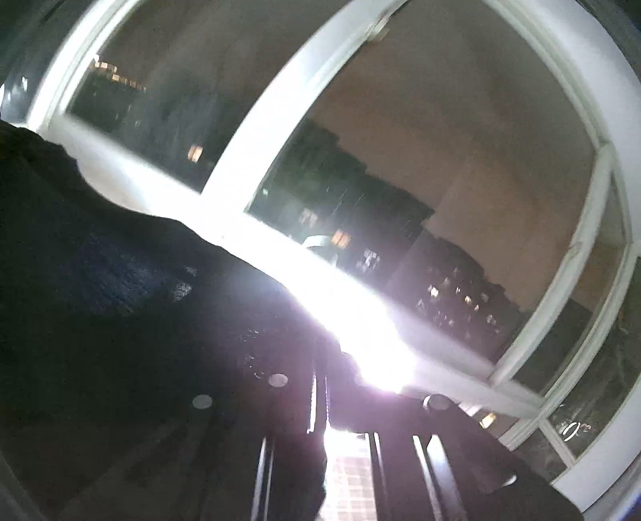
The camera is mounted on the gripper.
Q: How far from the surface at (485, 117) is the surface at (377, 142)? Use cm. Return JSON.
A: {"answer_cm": 36.4}
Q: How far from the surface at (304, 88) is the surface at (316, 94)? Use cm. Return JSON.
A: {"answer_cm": 3.3}
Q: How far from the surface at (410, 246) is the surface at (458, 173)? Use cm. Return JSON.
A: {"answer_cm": 23.8}
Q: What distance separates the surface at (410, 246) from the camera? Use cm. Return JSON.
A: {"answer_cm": 58.7}
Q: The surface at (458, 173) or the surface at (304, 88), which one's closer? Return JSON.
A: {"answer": "surface at (304, 88)"}
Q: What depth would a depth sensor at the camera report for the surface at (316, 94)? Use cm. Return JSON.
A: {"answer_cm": 46.6}
